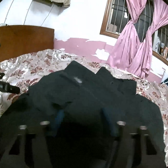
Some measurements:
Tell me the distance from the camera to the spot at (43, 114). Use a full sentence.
Measured from the camera, the spot at (43, 114) is 16.4 cm away.
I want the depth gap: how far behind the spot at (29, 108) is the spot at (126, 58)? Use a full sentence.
How much farther the spot at (126, 58) is than the spot at (29, 108) from the camera: 81.7 cm.
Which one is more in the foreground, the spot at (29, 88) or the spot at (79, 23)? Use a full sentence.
Between the spot at (29, 88) and the spot at (79, 23), the one more in the foreground is the spot at (29, 88).
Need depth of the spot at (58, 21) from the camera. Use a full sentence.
The picture puts the spot at (58, 21) at a depth of 116.6 cm.
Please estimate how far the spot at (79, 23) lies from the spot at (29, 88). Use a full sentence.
The distance from the spot at (79, 23) to the spot at (29, 88) is 136.1 cm.
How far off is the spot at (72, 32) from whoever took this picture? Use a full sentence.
The spot at (72, 32) sits 118.6 cm from the camera.
